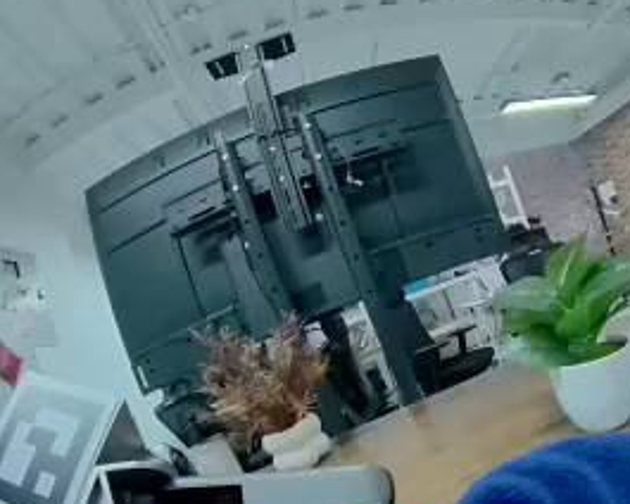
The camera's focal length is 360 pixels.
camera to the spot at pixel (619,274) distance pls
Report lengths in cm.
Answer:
25.9cm
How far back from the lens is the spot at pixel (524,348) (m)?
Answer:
0.305m
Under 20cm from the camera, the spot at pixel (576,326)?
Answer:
no
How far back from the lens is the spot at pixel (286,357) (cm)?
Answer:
61.1cm
